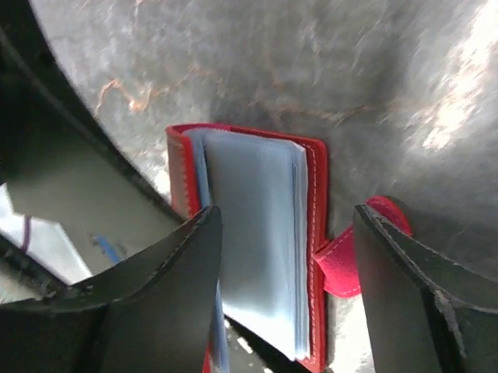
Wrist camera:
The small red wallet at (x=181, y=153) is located 6.5 cm from the end effector's fingertips.
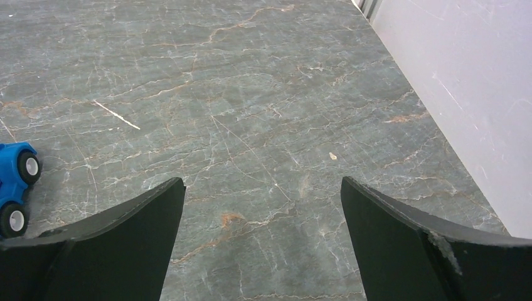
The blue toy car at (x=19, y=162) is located 19.8 cm from the end effector's fingertips.
